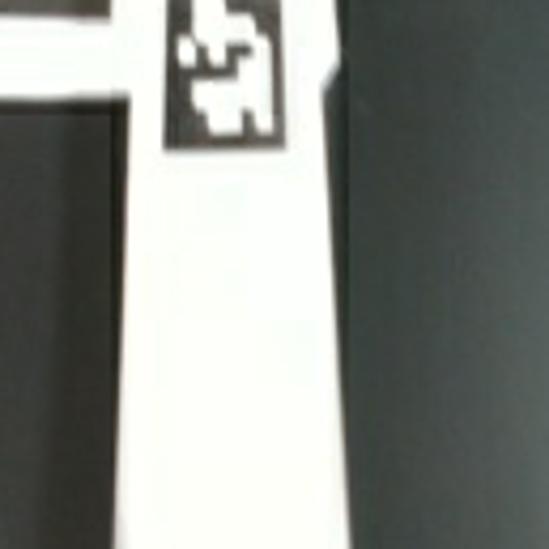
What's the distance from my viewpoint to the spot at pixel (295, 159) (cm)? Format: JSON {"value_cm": 10.4}
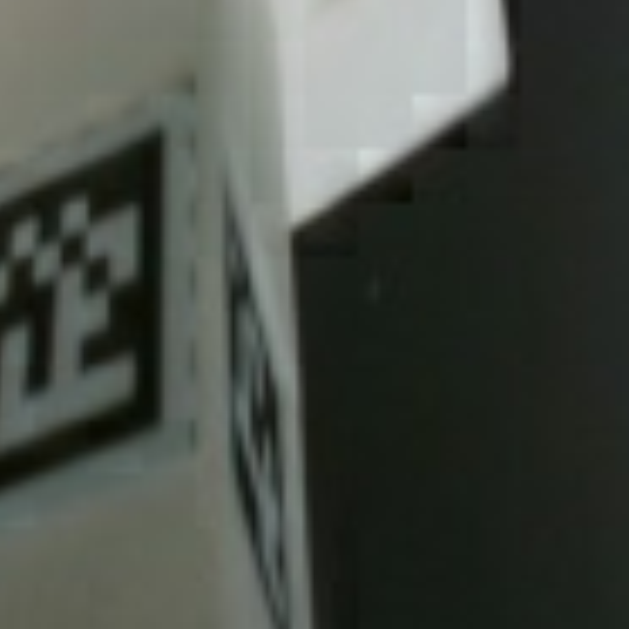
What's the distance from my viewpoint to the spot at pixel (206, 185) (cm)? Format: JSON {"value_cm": 9.8}
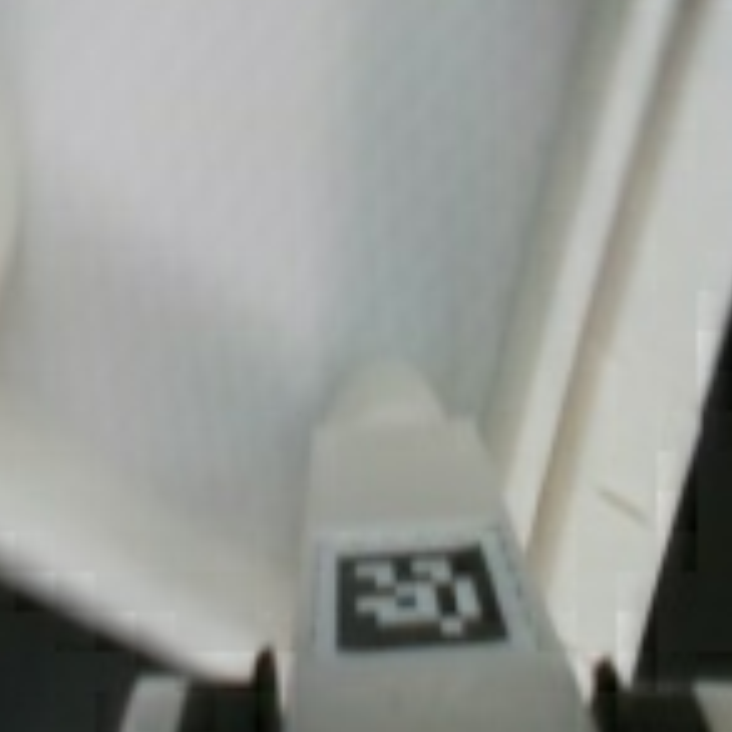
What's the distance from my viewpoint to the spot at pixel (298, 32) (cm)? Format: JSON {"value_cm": 17.2}
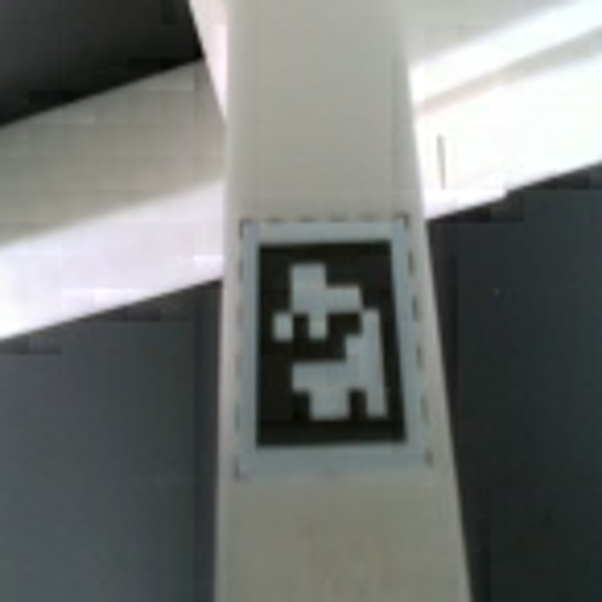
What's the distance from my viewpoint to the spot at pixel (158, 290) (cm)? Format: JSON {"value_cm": 18.6}
